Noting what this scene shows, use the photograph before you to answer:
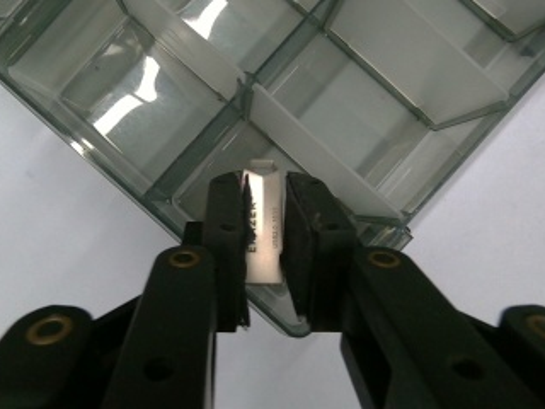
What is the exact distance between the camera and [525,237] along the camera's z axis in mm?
163

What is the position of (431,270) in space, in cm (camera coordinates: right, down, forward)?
(6.5, 2.7, 15.8)

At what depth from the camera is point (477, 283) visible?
0.160 meters

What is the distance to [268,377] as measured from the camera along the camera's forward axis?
0.150 m

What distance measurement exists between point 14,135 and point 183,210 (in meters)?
0.076

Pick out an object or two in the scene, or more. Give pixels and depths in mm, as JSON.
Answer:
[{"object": "small silvery battery", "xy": [266, 230], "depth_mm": 97}]

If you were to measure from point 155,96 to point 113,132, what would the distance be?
0.074 ft

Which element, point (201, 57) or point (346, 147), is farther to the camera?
point (346, 147)

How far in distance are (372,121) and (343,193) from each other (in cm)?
3.7

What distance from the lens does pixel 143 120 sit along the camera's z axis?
0.146 meters

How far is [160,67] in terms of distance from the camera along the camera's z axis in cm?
14.6

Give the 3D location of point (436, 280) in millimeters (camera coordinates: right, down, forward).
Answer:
(67, 31, 158)

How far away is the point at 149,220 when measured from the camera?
14.7 centimetres

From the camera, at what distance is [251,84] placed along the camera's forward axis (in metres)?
0.111

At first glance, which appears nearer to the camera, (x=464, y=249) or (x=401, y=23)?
(x=401, y=23)

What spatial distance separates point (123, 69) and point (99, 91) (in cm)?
1.3

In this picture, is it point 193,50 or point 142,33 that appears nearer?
point 193,50

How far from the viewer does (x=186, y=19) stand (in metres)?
0.147
